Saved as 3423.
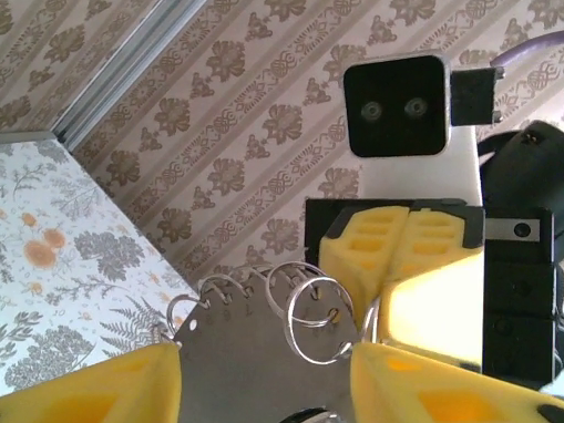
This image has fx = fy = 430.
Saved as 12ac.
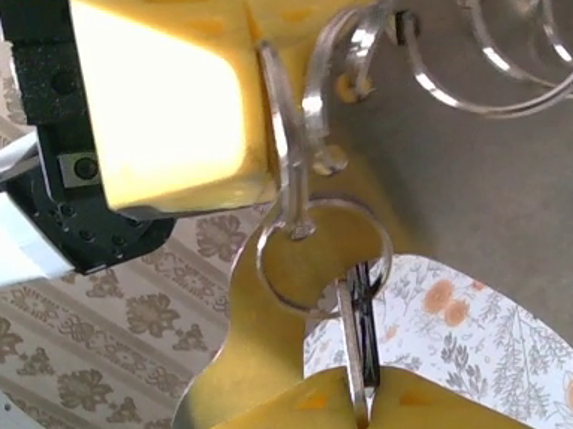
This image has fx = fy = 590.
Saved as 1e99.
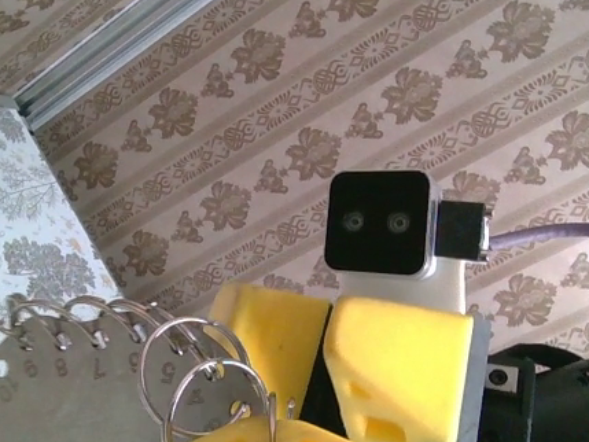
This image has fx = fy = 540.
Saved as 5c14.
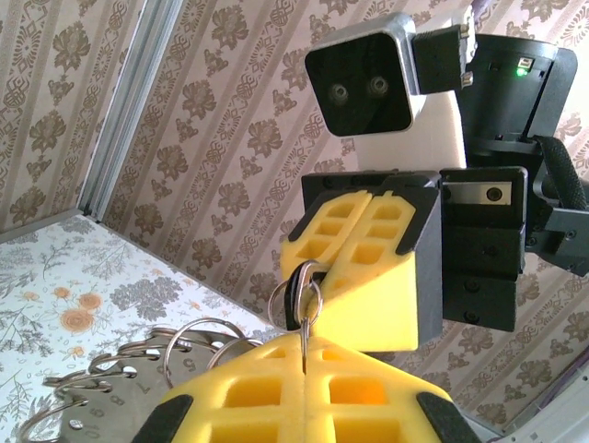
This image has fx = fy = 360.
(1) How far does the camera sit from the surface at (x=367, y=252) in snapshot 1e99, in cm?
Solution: Approx. 20 centimetres
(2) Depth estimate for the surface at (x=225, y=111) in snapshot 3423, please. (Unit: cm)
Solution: Approx. 73 centimetres
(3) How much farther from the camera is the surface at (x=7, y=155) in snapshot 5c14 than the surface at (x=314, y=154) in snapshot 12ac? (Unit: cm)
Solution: 43 centimetres
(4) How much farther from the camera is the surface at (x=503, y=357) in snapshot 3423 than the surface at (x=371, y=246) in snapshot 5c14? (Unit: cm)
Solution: 5 centimetres
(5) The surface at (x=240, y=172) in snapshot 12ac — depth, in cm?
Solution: Approx. 8 centimetres
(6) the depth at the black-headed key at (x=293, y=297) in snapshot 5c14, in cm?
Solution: Approx. 10 centimetres
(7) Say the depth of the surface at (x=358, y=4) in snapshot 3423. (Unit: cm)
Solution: Approx. 67 centimetres
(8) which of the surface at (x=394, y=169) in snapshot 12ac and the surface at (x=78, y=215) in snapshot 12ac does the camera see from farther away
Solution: The surface at (x=78, y=215) in snapshot 12ac
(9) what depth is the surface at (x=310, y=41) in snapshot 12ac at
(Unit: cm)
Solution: Approx. 7 centimetres
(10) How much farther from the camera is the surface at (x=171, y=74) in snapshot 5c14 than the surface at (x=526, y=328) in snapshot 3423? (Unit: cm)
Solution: 49 centimetres
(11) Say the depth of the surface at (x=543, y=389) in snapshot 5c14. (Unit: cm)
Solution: Approx. 73 centimetres
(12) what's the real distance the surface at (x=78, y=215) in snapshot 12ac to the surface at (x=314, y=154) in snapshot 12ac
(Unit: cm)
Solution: Approx. 20 centimetres
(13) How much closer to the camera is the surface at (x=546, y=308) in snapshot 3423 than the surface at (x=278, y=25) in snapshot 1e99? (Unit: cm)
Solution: 50 centimetres
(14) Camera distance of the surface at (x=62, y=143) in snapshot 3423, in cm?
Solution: Approx. 75 centimetres
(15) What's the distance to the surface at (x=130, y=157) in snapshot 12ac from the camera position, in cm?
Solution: Approx. 9 centimetres
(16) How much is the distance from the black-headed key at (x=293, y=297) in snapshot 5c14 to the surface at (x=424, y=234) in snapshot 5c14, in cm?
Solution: Approx. 5 centimetres
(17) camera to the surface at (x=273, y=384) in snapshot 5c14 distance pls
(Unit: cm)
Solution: Approx. 7 centimetres
